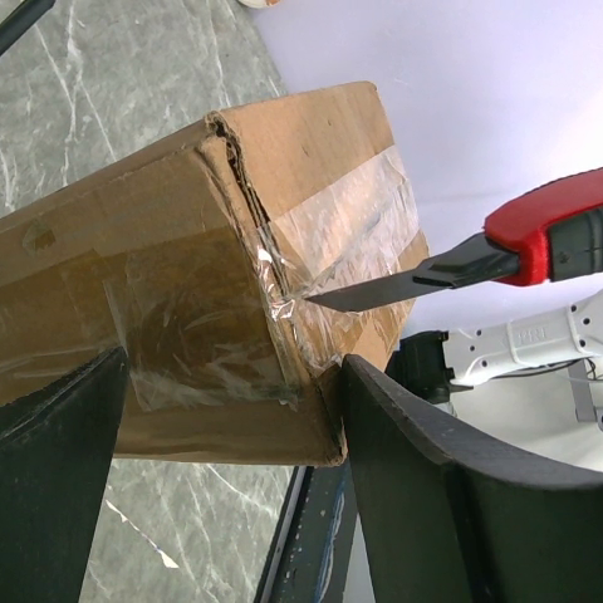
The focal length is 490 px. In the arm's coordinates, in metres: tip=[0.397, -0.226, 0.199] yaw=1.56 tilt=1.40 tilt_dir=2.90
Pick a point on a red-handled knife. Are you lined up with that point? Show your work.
Red-handled knife: pixel (584, 225)
Spot straight below the gripper: (230, 363)
Error right in the image ≈ -0.001 m
Error up in the image ≈ 0.013 m
Image right, in the arm's axes = (cos(yaw), sin(yaw)) = (cos(1.56), sin(1.56)) = (0.011, 1.000)
Image up, in the arm's axes = (-sin(yaw), cos(yaw)) = (-1.000, 0.011)
Move = error right × image right + error up × image up = -0.001 × (0.011, 1.000) + 0.013 × (-1.000, 0.011) = (-0.013, -0.001) m
Target = tip + move = (0.397, -0.226) + (-0.013, -0.001) = (0.384, -0.227) m
Length of the move = √((-0.013)² + (-0.001)²) = 0.013 m
Lined up (within 0.02 m)? 0.013 < 0.02, so yes
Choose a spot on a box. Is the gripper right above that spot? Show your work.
Box: pixel (182, 256)
Spot straight below the gripper: (230, 363)
Error right in the image ≈ -0.033 m
Error up in the image ≈ 0.018 m
Image right, in the arm's axes = (cos(yaw), sin(yaw)) = (cos(1.56), sin(1.56)) = (0.011, 1.000)
Image up, in the arm's axes = (-sin(yaw), cos(yaw)) = (-1.000, 0.011)
Move = error right × image right + error up × image up = -0.033 × (0.011, 1.000) + 0.018 × (-1.000, 0.011) = (-0.018, -0.033) m
Target = tip + move = (0.397, -0.226) + (-0.018, -0.033) = (0.379, -0.259) m
Length of the move = √((-0.018)² + (-0.033)²) = 0.038 m
Lined up (within 0.02 m)? 0.038 ≥ 0.02, so no
